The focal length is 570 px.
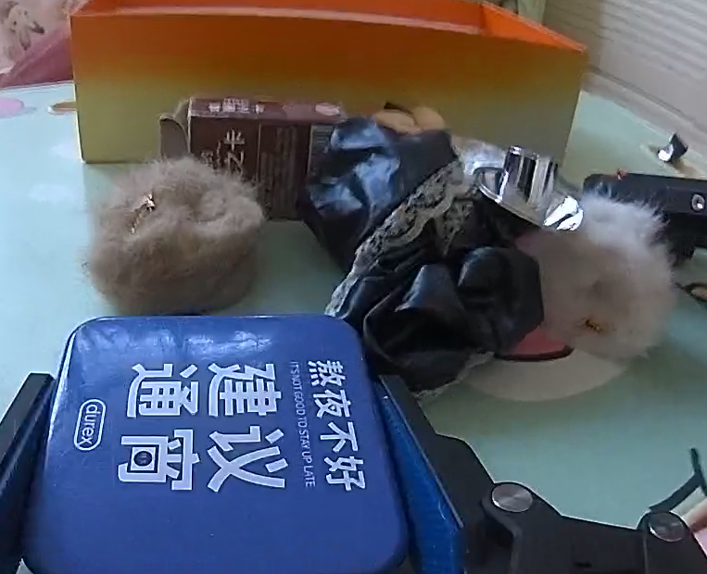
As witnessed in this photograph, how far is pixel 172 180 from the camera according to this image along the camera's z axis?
0.152m

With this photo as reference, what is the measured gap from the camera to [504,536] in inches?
2.95

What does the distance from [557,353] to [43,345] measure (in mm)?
151

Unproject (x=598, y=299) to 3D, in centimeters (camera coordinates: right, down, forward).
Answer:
(7.3, 0.5, 15.9)

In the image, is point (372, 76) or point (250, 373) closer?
point (250, 373)

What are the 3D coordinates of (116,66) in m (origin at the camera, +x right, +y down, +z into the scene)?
(-0.092, -0.089, 0.201)

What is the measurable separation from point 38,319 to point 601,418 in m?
0.163

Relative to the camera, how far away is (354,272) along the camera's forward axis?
148mm

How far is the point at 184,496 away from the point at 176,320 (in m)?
0.042

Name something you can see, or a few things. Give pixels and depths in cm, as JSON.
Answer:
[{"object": "open orange-to-yellow box", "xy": [325, 81], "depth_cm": 21.7}, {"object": "brown carton", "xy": [260, 147], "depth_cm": 18.9}, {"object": "blue square tin", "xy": [222, 453], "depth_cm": 9.5}, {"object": "brown fluffy ball", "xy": [175, 240], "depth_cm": 14.0}]

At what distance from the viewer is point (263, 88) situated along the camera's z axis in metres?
0.217

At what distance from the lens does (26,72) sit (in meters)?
0.333

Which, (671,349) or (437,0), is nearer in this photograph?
(671,349)

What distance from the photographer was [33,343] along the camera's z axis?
137mm

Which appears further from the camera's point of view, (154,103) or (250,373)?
(154,103)

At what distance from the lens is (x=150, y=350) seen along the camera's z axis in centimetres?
10.9

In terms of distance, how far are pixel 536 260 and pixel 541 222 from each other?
1.0 cm

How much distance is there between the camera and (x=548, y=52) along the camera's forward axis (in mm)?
242
